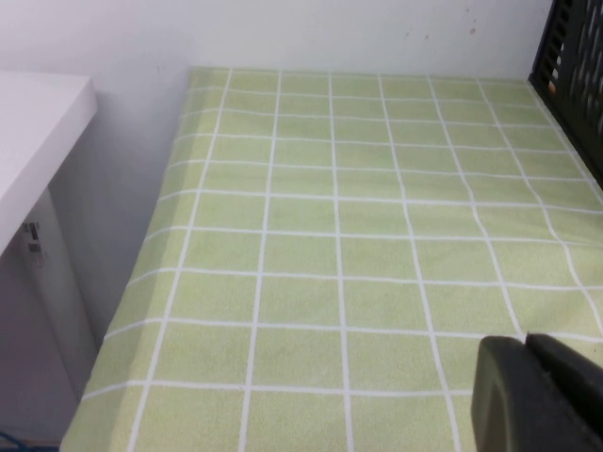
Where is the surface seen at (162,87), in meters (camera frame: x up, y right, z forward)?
(0.150, -0.145, 0.593)

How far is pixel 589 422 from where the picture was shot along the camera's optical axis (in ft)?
0.28

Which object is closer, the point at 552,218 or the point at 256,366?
the point at 256,366

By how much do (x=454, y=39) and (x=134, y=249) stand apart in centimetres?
44.7

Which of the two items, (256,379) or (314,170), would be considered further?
(314,170)

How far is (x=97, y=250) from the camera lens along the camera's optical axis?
723 mm

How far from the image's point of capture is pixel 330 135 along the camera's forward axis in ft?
1.60

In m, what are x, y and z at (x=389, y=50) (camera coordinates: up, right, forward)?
(0.183, 0.086, 0.580)

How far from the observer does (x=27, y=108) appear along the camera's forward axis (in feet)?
1.70

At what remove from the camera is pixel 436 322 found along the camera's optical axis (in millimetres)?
325

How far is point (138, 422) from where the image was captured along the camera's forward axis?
265mm

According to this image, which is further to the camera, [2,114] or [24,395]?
[24,395]

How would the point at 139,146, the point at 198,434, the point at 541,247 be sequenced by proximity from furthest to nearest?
the point at 139,146 → the point at 541,247 → the point at 198,434

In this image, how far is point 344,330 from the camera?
1.041 ft

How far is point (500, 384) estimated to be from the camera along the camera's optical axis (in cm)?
9.7

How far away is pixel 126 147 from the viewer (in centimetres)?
63.4

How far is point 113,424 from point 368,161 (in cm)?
27.9

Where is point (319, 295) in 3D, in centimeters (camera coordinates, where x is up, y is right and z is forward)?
(-3.7, 1.0, 33.7)

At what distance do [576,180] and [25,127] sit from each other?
17.83 inches

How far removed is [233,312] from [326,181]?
149 millimetres

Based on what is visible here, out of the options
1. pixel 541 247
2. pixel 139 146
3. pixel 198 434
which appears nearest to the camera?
pixel 198 434

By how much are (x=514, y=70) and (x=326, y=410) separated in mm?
456

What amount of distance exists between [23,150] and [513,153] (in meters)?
0.40
